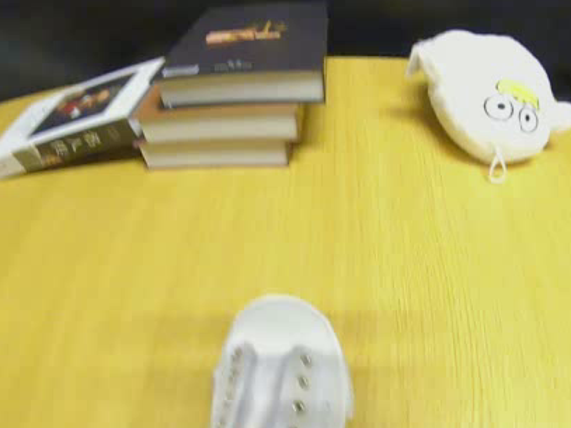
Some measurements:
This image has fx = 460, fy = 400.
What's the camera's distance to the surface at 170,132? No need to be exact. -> Maybe 473 mm.
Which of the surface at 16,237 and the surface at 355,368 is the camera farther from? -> My answer is the surface at 16,237.
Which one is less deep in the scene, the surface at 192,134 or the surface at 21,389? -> Closer: the surface at 21,389
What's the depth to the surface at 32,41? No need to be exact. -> The surface at 32,41 sits about 761 mm away.
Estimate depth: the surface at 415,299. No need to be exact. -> Around 348 mm.
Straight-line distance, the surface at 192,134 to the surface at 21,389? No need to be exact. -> It comes to 330 mm.
